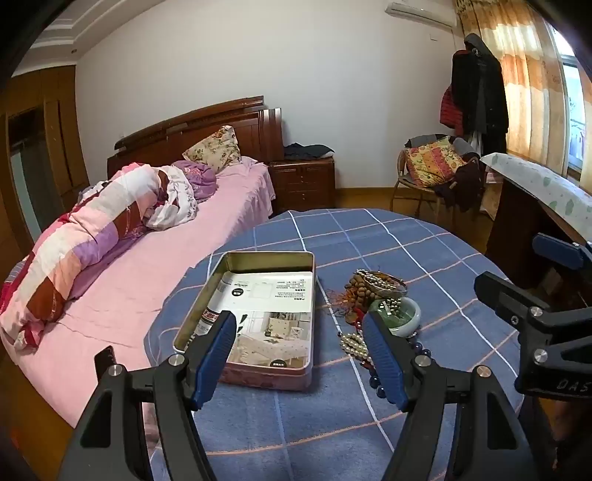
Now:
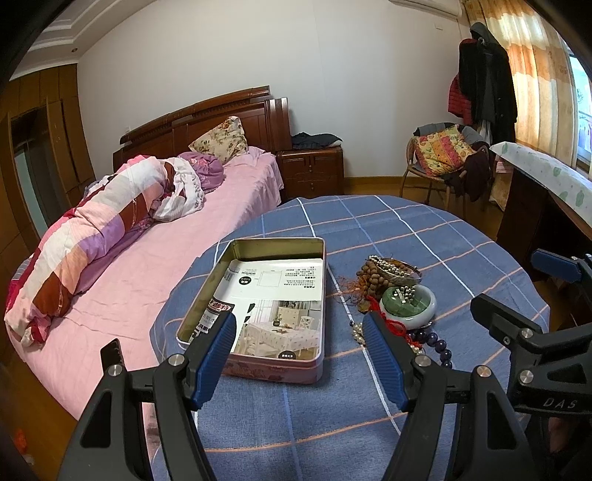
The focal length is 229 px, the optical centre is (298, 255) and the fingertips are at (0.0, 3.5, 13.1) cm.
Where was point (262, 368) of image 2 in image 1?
[254, 375]
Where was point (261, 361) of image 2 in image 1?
[254, 369]
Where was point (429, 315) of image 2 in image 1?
[414, 326]
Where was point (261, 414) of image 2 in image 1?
[254, 419]
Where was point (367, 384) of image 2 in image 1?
[355, 390]
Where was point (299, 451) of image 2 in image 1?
[291, 453]
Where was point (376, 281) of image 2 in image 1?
[363, 293]
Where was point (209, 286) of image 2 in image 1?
[204, 297]
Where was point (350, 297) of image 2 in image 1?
[339, 309]
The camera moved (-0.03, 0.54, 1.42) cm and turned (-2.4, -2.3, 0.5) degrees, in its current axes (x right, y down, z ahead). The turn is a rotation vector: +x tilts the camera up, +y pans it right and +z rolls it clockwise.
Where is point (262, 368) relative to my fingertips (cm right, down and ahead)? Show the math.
Same point in image 1: (254, 375)
Lens distortion: too large to triangulate
Estimated depth ≈ 19.0 cm
Right of the camera ≈ -3.3 cm
Down from the camera ≈ 10.3 cm
Offset = (right, down, depth) − fingertips = (-3.3, 10.3, 19.0) − (0.0, 3.5, 13.1) = (-3.3, 6.8, 5.9) cm
Would closing now pinch that exact spot? no
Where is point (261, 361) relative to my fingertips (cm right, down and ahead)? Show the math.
Same point in image 1: (254, 369)
Lens distortion: too large to triangulate
Estimated depth ≈ 18.3 cm
Right of the camera ≈ -3.2 cm
Down from the camera ≈ 9.2 cm
Offset = (right, down, depth) − fingertips = (-3.2, 9.2, 18.3) − (0.0, 3.5, 13.1) = (-3.2, 5.7, 5.2) cm
Would closing now pinch that exact spot? no
